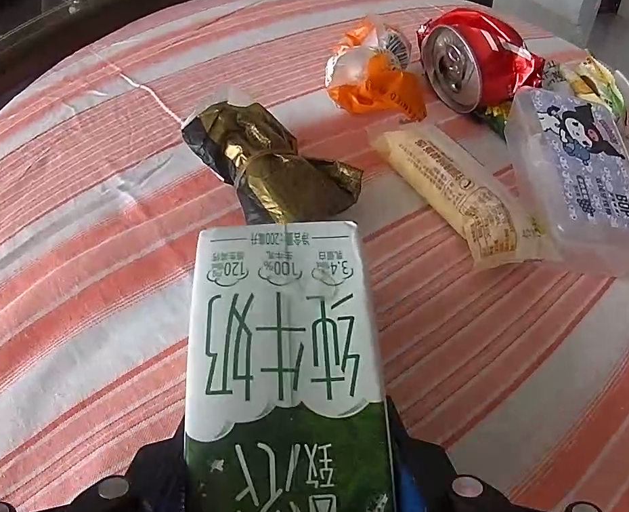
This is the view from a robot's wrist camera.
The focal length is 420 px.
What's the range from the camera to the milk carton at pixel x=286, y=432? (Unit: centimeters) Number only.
8.9
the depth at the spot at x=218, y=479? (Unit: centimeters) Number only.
8.2
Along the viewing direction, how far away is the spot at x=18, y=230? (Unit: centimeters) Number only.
17.5
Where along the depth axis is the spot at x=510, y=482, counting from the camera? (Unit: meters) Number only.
0.113
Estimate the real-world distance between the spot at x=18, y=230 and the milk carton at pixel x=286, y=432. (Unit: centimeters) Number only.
17.8
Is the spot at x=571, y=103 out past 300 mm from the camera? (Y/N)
N
